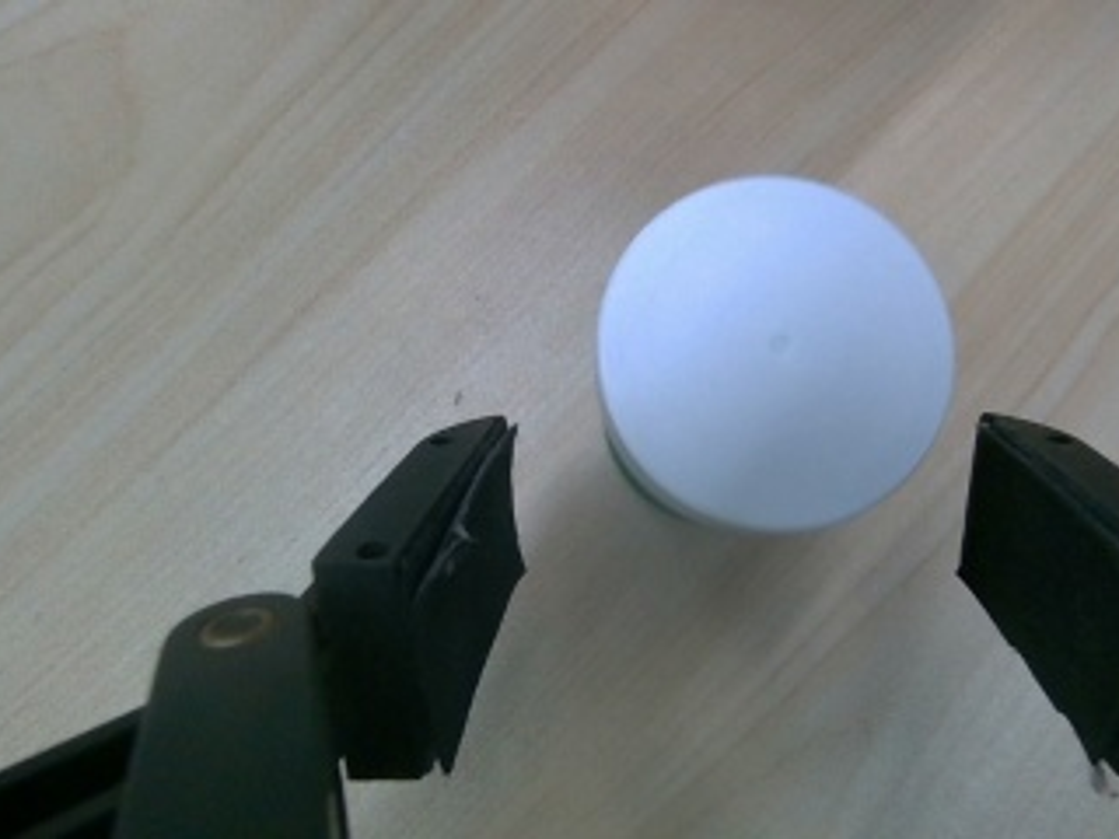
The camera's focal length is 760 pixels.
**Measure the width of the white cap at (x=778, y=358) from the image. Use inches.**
1.6 in, roughly.

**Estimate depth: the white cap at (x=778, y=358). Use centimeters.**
Around 8.4 cm.

